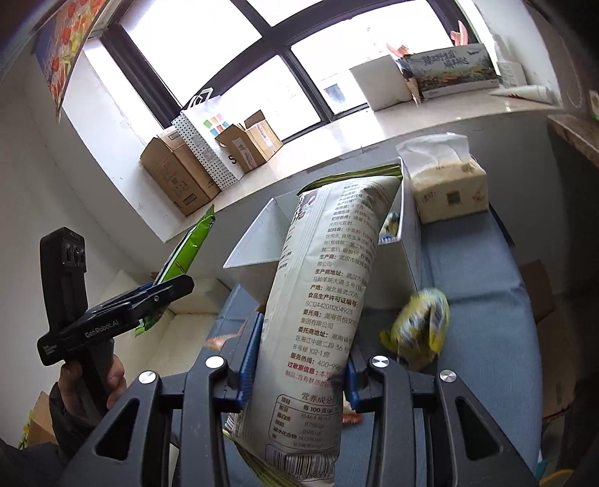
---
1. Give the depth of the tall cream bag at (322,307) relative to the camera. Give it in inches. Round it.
3 inches
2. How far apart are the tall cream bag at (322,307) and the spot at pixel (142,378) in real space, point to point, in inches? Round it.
3 inches
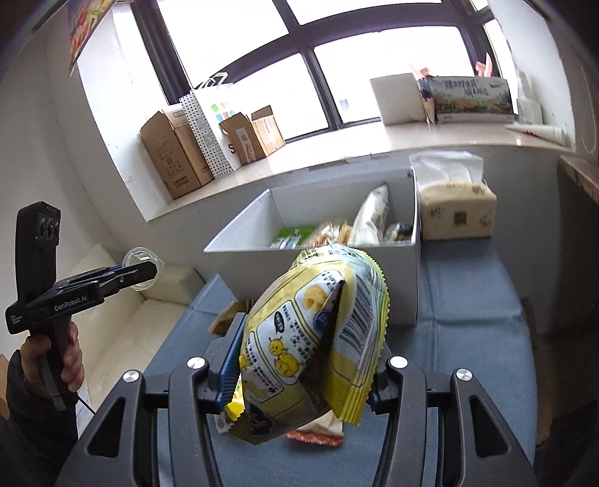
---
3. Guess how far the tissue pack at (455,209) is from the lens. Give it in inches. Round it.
11 inches
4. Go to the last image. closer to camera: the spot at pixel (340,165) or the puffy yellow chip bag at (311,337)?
the puffy yellow chip bag at (311,337)
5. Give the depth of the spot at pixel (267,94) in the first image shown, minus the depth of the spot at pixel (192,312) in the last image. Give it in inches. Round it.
18 inches
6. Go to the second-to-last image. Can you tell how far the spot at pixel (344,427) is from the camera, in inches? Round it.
8 inches
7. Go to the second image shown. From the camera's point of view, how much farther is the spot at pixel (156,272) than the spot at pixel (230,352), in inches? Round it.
5 inches
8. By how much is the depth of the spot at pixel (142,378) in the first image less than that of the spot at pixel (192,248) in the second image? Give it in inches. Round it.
30 inches
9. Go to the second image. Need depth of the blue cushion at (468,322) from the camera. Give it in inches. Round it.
8 inches
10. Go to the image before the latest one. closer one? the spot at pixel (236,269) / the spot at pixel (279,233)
the spot at pixel (236,269)
